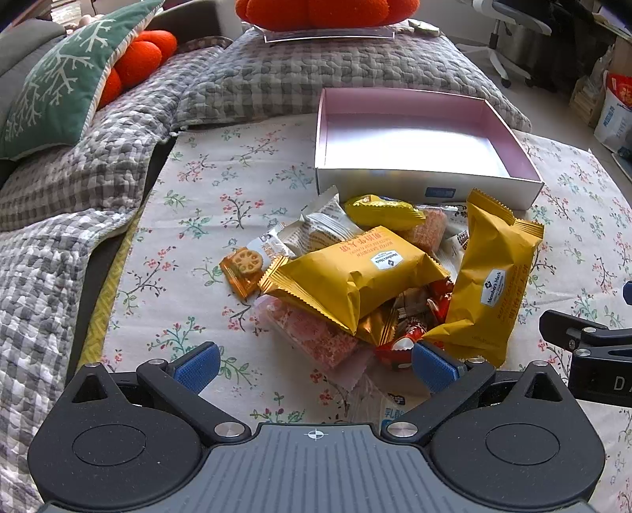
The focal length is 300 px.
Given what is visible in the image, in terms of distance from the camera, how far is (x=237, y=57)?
1.320ft

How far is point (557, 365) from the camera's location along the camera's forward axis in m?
0.189

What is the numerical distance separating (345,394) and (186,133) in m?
0.409

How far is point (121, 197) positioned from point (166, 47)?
1.490 ft

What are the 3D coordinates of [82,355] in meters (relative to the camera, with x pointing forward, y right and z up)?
(0.219, -0.237, -0.083)

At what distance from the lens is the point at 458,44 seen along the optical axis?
1356mm

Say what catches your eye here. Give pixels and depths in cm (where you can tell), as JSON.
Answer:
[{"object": "small yellow packet", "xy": [381, 210], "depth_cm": 22.5}, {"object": "lotus-root snack", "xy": [243, 266], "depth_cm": 25.5}, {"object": "pink bar", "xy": [316, 334], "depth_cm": 20.6}, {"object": "white packet", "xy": [324, 229], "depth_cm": 23.1}, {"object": "green cushion", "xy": [59, 87]}]

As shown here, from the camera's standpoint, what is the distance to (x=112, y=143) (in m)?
0.304

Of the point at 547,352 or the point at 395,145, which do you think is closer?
the point at 547,352

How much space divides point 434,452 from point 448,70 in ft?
1.663

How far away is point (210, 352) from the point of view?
127 mm

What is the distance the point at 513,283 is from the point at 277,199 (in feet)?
0.796

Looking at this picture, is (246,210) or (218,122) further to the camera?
(218,122)

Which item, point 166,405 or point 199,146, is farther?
point 199,146

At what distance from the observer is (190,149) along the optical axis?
37.1cm

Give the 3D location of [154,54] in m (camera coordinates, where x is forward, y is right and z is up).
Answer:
(0.423, -0.345, 0.463)

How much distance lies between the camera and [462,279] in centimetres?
17.8

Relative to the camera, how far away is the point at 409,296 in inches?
8.51
